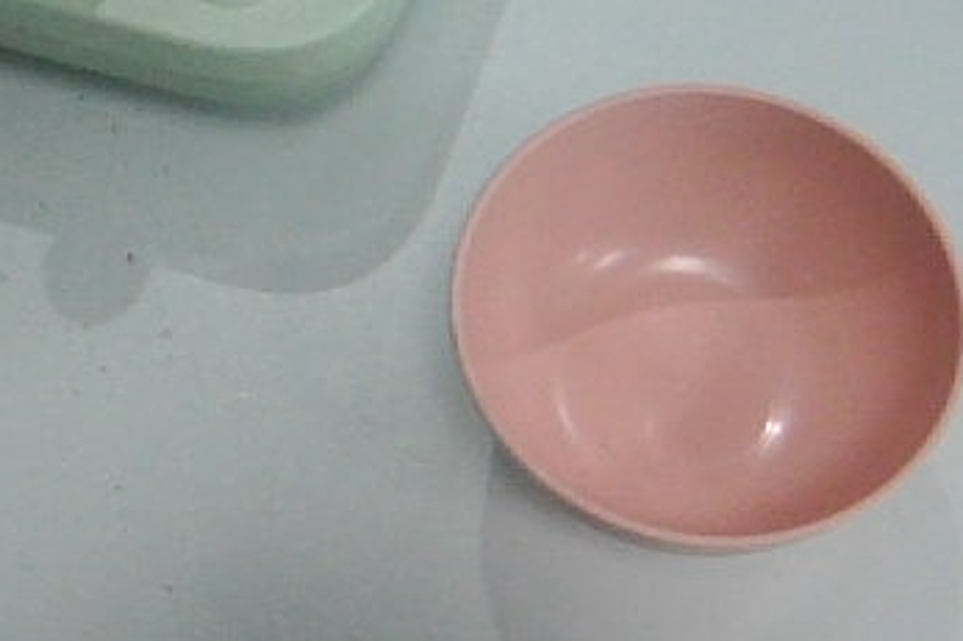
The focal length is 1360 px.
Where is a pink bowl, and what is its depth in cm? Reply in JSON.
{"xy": [709, 301], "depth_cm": 40.6}
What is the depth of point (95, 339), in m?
0.408
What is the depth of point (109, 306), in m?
0.412
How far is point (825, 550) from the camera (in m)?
0.391
